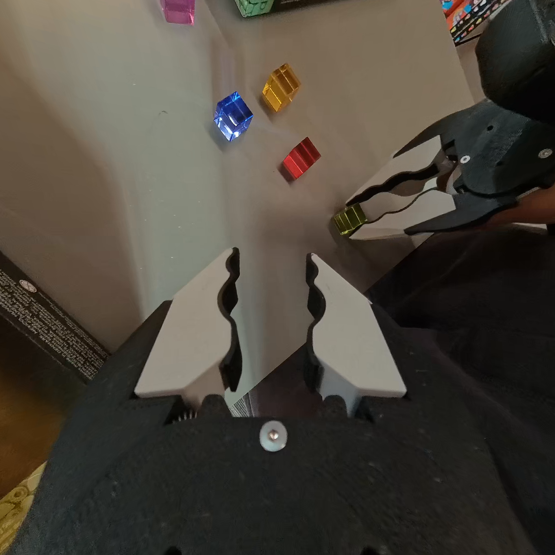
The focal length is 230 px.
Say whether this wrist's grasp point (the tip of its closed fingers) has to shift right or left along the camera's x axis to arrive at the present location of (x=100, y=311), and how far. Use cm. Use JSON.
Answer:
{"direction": "left", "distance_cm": 14.5}

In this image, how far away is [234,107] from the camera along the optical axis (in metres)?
0.208

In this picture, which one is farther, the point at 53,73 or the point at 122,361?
the point at 53,73

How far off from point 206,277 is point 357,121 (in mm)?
299

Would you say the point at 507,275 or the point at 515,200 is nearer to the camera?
the point at 515,200

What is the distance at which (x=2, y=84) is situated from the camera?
169 millimetres

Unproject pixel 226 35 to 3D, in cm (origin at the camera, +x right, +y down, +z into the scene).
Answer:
(-5.0, -24.0, 23.1)

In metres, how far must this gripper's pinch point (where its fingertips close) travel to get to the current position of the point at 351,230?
0.147

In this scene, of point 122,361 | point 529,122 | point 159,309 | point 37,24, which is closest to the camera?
point 122,361

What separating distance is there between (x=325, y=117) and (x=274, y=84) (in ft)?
0.246

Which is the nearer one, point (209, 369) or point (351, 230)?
point (209, 369)

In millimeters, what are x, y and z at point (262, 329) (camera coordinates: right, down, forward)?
(-15, 54, 244)

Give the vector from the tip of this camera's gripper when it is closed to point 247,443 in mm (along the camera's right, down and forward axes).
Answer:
(-6, 49, -104)

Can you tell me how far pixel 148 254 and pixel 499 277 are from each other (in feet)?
1.058

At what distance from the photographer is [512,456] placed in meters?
0.151

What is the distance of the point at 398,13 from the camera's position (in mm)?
318

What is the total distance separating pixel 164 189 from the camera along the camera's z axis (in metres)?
0.210

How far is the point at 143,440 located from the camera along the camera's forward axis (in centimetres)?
5.1

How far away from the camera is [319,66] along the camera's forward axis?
27.1cm

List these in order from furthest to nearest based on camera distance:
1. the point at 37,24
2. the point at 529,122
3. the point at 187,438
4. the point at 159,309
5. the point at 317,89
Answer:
1. the point at 317,89
2. the point at 37,24
3. the point at 529,122
4. the point at 159,309
5. the point at 187,438

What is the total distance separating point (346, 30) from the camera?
11.23 inches

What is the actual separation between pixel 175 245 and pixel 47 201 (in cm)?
9.5

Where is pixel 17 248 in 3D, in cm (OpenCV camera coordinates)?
(-19.2, -2.2, 17.2)

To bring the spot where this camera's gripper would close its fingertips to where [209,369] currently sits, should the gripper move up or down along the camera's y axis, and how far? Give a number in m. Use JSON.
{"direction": "down", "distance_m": 0.041}

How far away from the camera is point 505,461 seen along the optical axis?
152mm

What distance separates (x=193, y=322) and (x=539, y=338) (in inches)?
9.47

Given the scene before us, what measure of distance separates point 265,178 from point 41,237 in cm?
19.5
